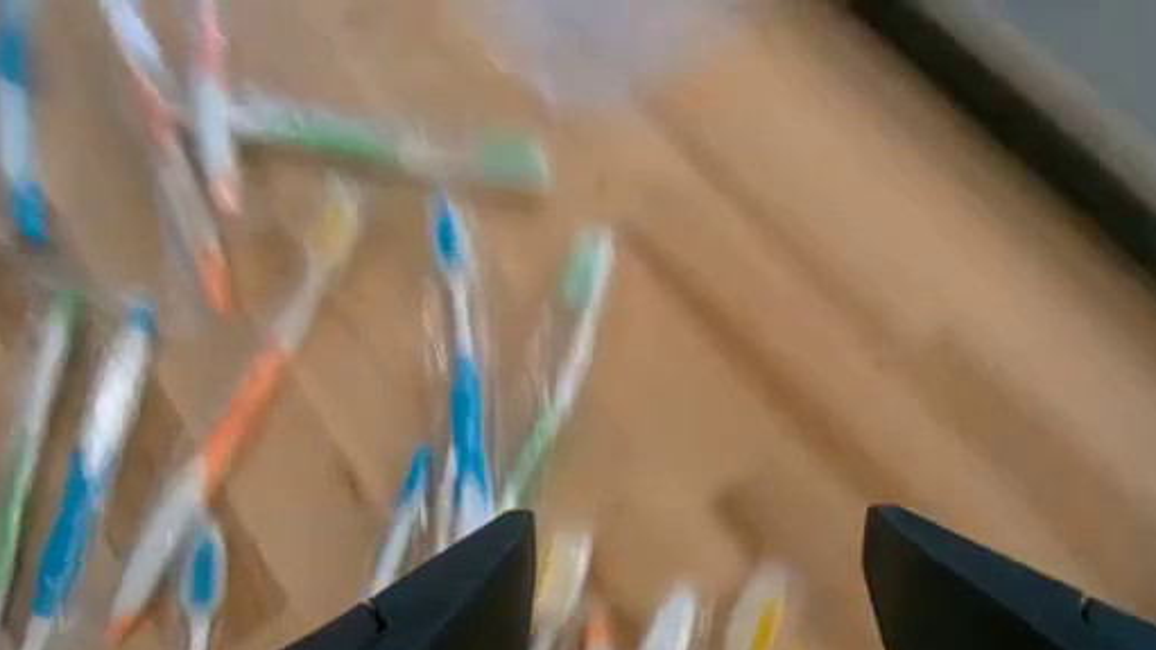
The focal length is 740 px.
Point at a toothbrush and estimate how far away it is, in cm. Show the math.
Location: (188, 490)
Edges: (109, 639), (354, 193)
Apparent size = √((354 - 109)² + (639 - 193)²) = 509 px
Real size ≈ 19.0 cm
Distance = focal length · real size / apparent size = 740 · 19.0 / 509 = 27.6 cm
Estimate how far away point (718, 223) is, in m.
0.293
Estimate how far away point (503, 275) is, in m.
0.290
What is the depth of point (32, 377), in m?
0.285
